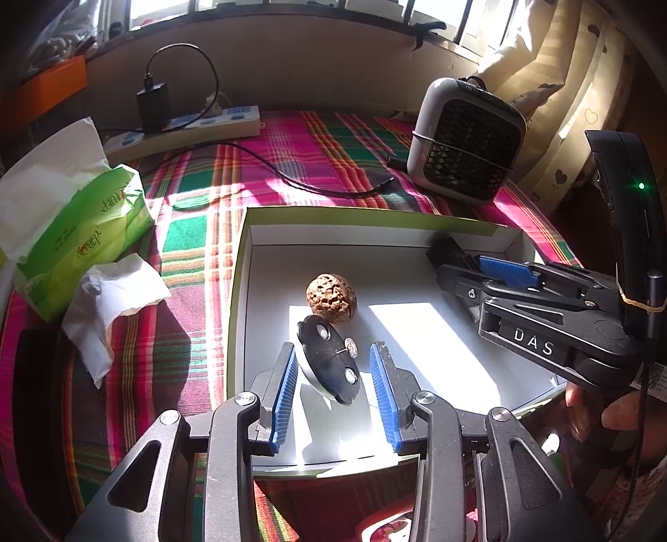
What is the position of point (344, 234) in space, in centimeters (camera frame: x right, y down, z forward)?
(0.8, -3.4, 17.9)

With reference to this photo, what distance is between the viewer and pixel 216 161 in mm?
241

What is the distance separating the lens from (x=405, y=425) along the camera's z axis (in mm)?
70

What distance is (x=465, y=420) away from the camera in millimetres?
68

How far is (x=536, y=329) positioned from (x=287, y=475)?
0.11 m

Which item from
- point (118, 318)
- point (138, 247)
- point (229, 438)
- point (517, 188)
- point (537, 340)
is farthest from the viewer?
point (517, 188)

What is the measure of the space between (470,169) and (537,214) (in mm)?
211

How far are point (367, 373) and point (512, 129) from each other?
0.26 m

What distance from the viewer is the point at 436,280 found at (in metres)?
0.18

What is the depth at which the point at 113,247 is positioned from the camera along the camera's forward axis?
0.442 ft

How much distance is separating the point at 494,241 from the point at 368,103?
41.5cm

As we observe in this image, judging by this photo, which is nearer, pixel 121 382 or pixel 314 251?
pixel 121 382

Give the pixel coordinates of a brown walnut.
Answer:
[332,303]

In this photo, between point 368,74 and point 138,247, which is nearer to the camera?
point 138,247

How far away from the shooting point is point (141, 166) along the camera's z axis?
232 millimetres

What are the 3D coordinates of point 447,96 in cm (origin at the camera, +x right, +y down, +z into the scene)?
(10.5, -17.1, 17.2)

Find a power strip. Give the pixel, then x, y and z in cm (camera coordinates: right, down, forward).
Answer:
[187,129], at (-18.7, -20.0, 24.8)

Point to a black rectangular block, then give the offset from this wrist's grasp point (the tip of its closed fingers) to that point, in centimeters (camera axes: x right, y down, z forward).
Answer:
(443, 250), offset (8.3, -6.0, 4.9)

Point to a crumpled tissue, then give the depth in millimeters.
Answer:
(114, 300), 110 millimeters

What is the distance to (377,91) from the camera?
0.41 metres

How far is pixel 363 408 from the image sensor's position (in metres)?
0.12

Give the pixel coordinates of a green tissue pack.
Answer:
(79,234)
